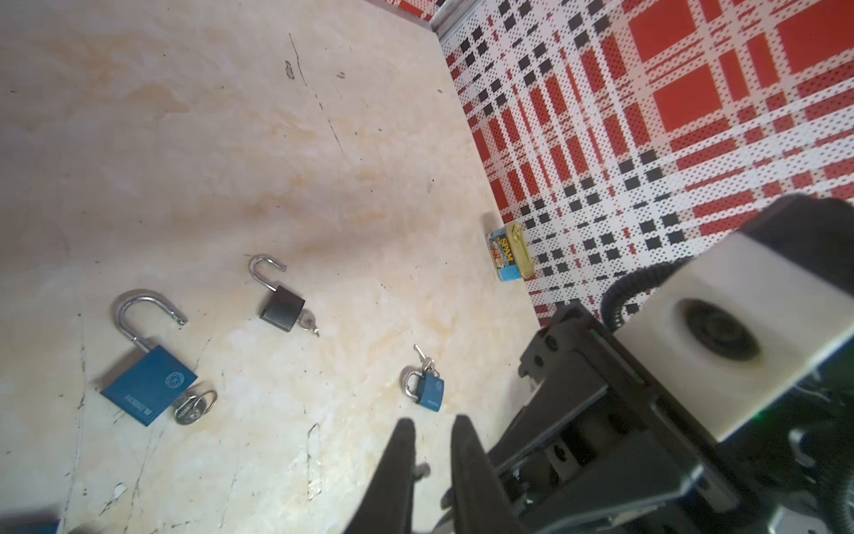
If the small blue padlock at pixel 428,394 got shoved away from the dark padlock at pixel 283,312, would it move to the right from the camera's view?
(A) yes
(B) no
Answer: A
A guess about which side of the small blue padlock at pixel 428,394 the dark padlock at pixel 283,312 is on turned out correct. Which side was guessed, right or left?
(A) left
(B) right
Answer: A
